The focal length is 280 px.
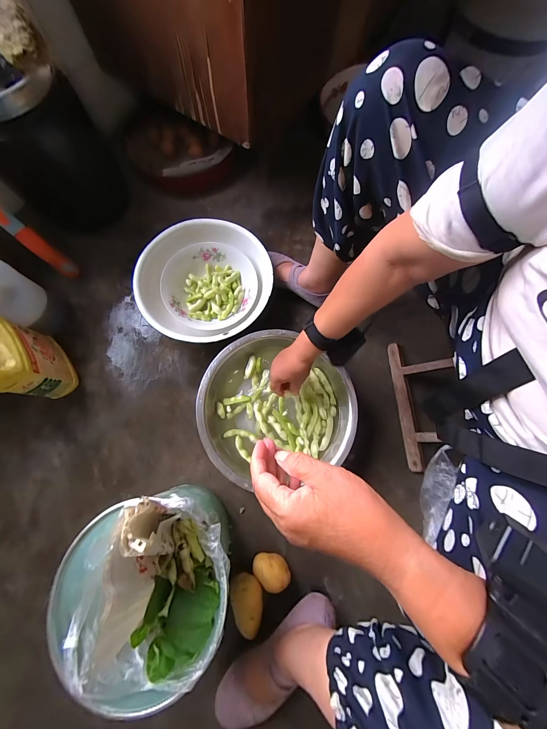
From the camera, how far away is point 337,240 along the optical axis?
17.10 inches

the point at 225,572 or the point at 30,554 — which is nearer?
the point at 225,572

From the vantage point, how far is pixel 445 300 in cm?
38.3

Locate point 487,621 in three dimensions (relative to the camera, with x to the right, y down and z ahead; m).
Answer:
(0.121, 0.141, 0.186)

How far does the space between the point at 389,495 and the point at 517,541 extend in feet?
1.564

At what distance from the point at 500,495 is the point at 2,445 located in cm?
85.6

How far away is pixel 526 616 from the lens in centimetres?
18.9

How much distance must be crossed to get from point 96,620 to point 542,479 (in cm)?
53.7

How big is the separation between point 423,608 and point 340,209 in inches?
16.49

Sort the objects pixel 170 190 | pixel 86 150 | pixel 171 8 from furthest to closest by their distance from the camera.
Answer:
pixel 170 190 → pixel 86 150 → pixel 171 8

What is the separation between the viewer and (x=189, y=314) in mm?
639

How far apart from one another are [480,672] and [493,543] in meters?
0.061

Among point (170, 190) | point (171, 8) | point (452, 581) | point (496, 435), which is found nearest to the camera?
point (452, 581)

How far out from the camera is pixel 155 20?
472 mm

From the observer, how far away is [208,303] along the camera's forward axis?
647 millimetres

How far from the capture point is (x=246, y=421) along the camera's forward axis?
613mm

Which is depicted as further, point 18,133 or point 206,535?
point 18,133

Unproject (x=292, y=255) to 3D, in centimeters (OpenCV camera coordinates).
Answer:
(4.7, -30.3, 73.1)

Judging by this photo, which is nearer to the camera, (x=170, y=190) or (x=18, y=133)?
(x=18, y=133)

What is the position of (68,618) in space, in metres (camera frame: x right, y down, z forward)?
(-0.256, 0.304, 0.391)

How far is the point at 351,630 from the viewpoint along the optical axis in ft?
1.323

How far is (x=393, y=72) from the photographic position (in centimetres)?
25.8

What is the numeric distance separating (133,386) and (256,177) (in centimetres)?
62.9
